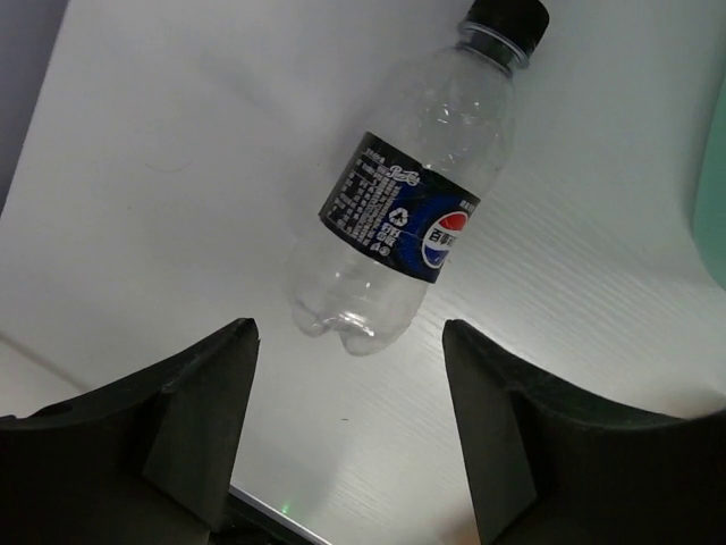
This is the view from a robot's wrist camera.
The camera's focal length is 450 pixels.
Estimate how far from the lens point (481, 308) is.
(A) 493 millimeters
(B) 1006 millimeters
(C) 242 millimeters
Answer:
(C)
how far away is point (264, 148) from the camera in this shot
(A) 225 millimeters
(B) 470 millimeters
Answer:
(A)
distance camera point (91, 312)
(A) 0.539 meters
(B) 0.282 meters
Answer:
(B)
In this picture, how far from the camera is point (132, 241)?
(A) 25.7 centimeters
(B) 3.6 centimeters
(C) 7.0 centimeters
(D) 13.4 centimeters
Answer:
(A)
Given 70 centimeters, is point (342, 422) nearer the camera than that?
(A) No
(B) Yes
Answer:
(B)
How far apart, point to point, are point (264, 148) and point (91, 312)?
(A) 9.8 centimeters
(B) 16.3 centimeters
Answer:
(B)
